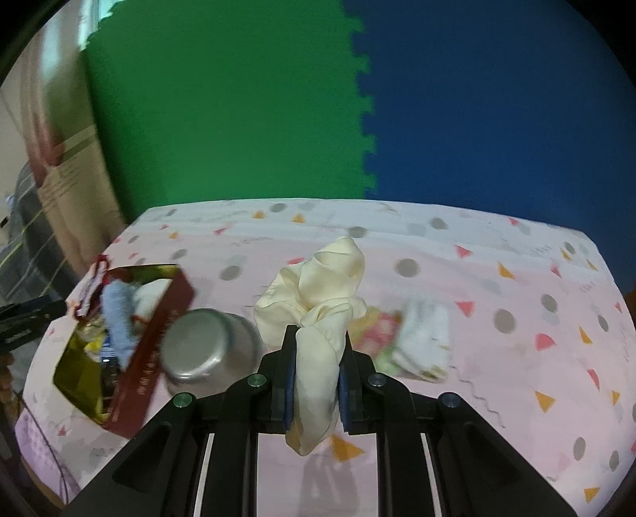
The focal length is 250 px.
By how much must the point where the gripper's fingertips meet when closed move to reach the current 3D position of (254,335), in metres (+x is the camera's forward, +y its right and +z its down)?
(0.131, -0.070, 0.035)

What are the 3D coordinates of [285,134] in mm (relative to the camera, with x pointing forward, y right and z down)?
(405, -58, -254)

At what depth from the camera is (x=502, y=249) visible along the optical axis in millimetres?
306

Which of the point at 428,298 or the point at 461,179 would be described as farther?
the point at 461,179

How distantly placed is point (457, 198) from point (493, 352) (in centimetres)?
29.8

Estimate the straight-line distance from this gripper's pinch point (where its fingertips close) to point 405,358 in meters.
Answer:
0.101

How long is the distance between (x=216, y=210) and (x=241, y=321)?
32.8cm

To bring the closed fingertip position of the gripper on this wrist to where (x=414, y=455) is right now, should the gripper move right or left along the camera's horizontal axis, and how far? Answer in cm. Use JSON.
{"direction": "right", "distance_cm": 2.3}

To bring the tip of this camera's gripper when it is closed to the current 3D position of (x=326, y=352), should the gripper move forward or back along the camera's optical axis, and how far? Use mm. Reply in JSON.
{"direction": "back", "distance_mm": 39}

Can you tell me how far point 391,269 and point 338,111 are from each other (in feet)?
0.916

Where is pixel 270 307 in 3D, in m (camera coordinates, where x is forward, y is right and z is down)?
(0.117, -0.023, 0.018)

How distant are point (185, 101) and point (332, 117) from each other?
33.3 cm

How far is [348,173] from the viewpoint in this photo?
432mm

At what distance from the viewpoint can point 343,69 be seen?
294mm

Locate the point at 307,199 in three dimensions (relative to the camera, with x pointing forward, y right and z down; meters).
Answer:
(0.467, -0.019, -0.139)

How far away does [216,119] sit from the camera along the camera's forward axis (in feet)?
1.340

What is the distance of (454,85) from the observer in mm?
255

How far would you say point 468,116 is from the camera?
0.284 meters

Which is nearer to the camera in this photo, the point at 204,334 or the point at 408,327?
the point at 408,327

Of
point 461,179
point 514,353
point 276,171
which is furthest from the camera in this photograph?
point 276,171

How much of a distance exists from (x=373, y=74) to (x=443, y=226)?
0.274 metres

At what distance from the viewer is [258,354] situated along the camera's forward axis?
244mm

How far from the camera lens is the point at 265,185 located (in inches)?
19.26

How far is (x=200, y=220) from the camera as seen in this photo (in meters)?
0.474

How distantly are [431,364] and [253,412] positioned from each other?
0.173m

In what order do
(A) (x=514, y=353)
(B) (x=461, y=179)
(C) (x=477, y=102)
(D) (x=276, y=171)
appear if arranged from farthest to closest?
(D) (x=276, y=171)
(B) (x=461, y=179)
(C) (x=477, y=102)
(A) (x=514, y=353)

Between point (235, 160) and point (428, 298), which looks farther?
point (235, 160)
